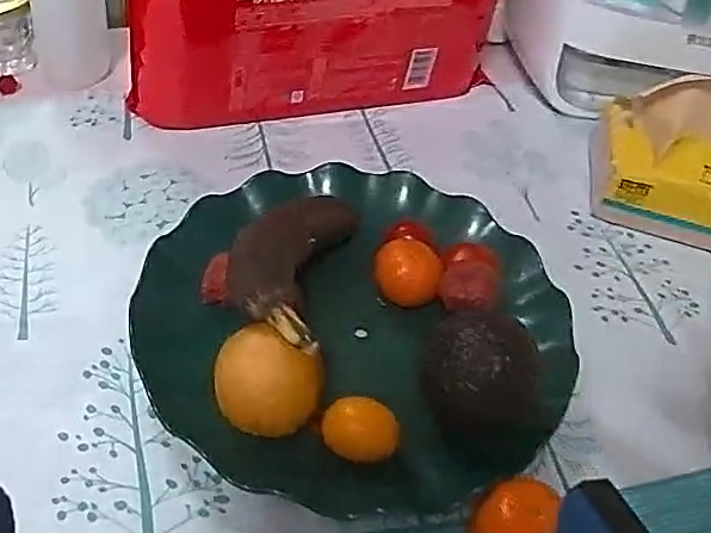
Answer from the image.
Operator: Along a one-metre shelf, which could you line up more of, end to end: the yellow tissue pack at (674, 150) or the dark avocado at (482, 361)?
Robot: the dark avocado
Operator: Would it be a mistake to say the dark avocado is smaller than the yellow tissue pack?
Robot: no
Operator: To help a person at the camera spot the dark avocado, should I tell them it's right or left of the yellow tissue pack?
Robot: left
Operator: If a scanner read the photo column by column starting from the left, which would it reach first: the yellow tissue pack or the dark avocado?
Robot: the dark avocado
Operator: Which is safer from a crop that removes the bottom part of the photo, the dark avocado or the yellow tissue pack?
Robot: the yellow tissue pack
